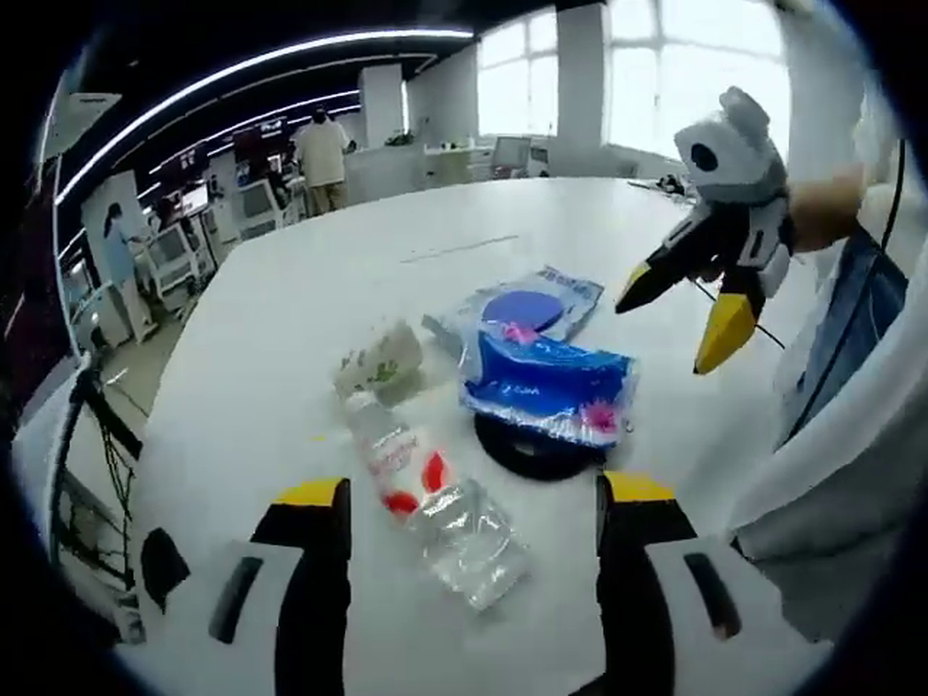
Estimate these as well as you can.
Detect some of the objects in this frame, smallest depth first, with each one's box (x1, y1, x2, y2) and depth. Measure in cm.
1. clear plastic bottle: [345, 392, 528, 610]; 14.4 cm
2. black round disc: [474, 415, 606, 481]; 22.9 cm
3. clear blue plastic package: [460, 323, 638, 450]; 24.6 cm
4. white paper cup: [334, 320, 422, 397]; 25.5 cm
5. clear blue plastic package: [422, 267, 603, 360]; 36.8 cm

